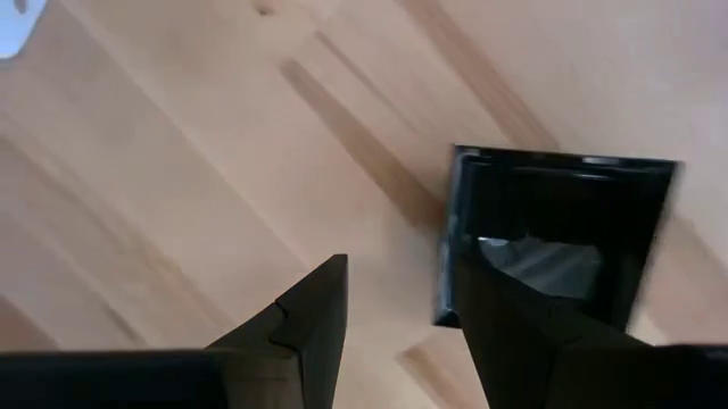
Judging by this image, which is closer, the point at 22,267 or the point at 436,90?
the point at 436,90

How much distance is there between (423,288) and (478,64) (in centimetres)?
8.2

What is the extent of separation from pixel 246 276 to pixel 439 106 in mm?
103

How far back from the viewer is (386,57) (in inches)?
4.74

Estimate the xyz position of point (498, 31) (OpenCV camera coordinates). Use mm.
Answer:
(39, -53, 113)

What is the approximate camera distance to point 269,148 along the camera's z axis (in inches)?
5.35

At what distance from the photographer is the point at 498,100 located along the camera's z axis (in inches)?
4.68

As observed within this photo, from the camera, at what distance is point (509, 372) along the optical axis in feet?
0.240

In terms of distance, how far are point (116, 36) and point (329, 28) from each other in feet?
0.262

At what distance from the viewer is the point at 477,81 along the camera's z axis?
4.65 inches

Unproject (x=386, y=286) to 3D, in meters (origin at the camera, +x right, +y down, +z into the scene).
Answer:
(0.006, 0.033, 0.145)

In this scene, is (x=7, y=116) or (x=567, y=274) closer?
(x=567, y=274)

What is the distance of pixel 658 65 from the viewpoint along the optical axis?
0.109 metres

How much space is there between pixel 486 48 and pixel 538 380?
0.095m

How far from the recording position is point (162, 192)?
0.487 ft

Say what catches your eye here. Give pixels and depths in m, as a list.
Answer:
- square black plate (557, 244): 0.112 m

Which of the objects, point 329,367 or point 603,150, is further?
point 603,150

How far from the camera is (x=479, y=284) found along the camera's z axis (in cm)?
8.6
